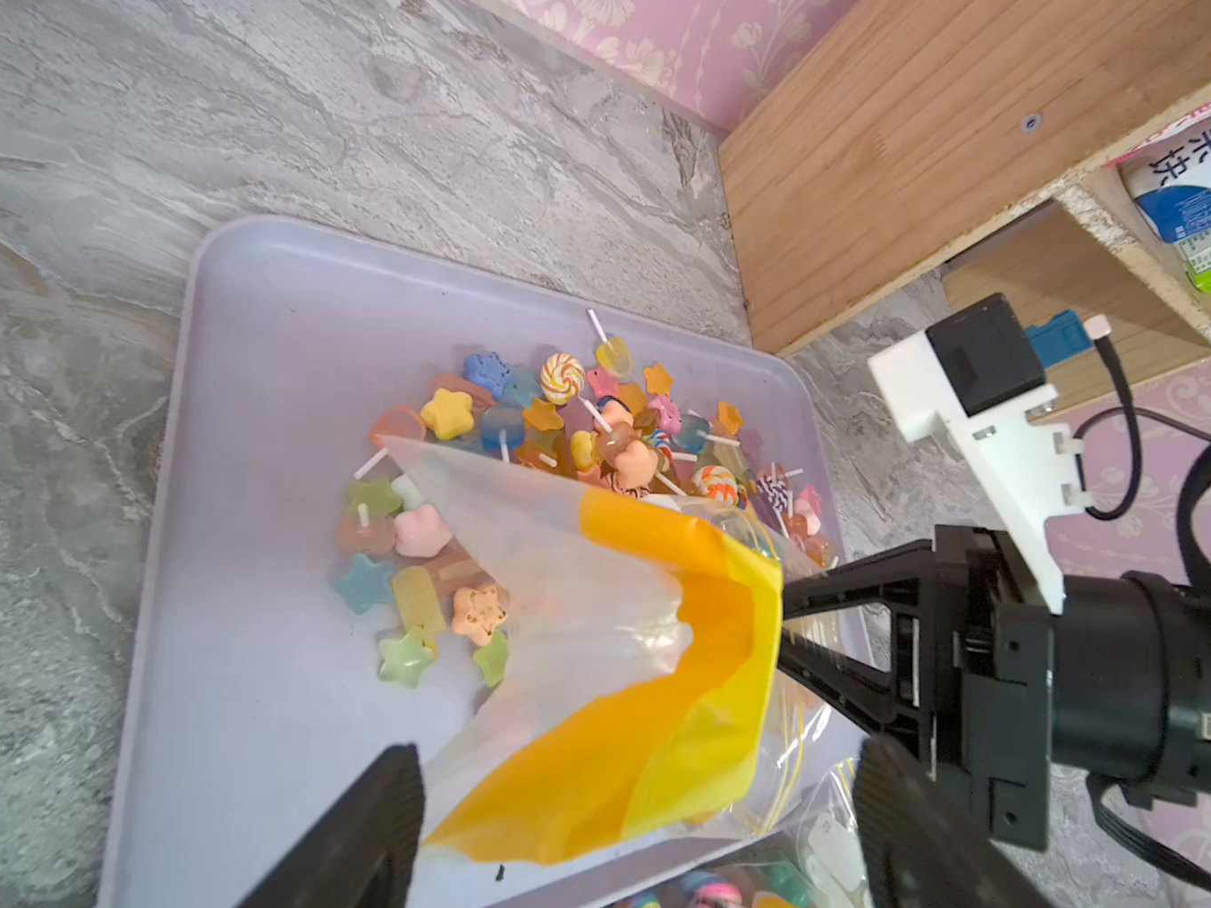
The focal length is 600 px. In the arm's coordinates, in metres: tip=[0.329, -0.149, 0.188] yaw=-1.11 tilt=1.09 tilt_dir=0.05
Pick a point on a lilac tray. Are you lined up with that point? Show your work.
Lilac tray: pixel (324, 316)
Where the gripper would land if it went straight down: (351, 767)
Error right in the image ~ -0.047 m
Error up in the image ~ 0.165 m
Image right, in the arm's axes = (cos(yaw), sin(yaw)) = (cos(-1.11), sin(-1.11)) = (0.445, -0.896)
Image up, in the arm's axes = (-sin(yaw), cos(yaw)) = (0.896, 0.445)
Move = error right * image right + error up * image up = -0.047 * (0.445, -0.896) + 0.165 * (0.896, 0.445) = (0.127, 0.116) m
Target = tip + move = (0.329, -0.149) + (0.127, 0.116) = (0.456, -0.033) m
Distance to move = sqrt(0.127**2 + 0.116**2) = 0.172 m
Lined up (within 0.02 m)? 0.172 >= 0.02, so no
